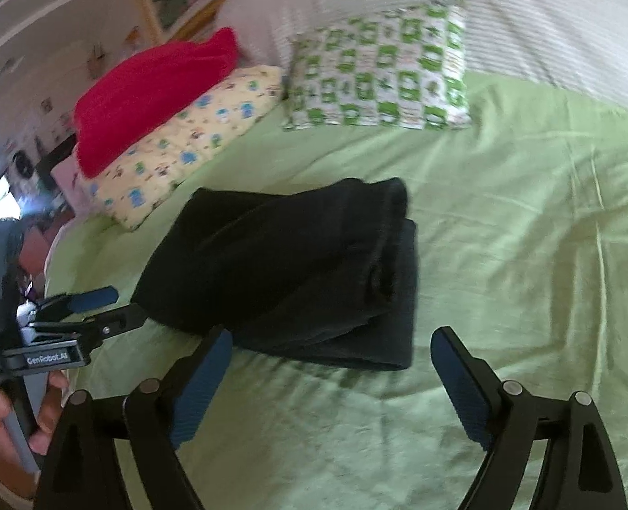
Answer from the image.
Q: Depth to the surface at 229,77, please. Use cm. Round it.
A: 54 cm.
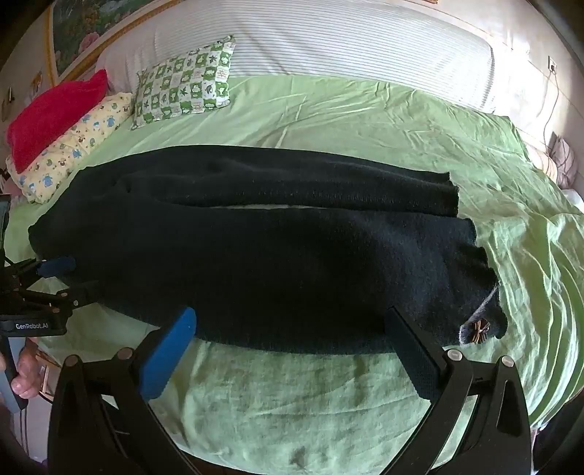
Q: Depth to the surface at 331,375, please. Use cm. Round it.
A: 11 cm.
